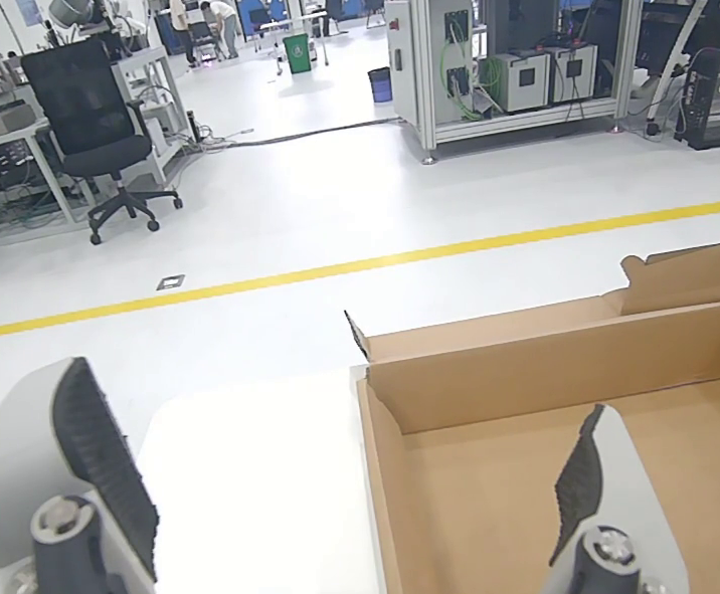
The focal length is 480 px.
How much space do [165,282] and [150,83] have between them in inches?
75.77

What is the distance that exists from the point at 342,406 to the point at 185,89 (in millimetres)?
6069

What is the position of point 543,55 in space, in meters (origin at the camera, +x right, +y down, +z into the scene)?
(1.005, -1.314, 2.889)

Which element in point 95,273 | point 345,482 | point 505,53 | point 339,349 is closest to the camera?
point 345,482

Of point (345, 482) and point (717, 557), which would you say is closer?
point (717, 557)

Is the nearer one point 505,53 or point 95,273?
point 95,273

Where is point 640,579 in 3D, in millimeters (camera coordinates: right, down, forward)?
(46, 45, 72)

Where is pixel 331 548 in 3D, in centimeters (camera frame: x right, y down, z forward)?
(-2.0, 18.2, 32.5)

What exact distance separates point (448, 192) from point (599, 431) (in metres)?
2.651

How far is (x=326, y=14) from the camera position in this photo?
20.309ft

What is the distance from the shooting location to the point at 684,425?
359mm

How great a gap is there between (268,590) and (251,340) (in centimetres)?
152.9

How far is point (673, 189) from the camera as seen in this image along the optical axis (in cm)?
234.5

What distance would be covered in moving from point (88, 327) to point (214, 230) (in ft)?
3.028

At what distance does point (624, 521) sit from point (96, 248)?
10.391ft

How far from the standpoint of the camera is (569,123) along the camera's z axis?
10.907 feet

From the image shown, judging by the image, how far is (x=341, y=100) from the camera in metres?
4.646

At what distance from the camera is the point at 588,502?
9.2 cm

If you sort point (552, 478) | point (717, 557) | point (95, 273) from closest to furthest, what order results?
point (717, 557)
point (552, 478)
point (95, 273)

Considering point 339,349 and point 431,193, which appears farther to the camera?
point 431,193

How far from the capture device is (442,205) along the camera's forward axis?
2.550 metres

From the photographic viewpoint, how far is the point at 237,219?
9.274ft

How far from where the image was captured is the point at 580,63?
2.965 metres
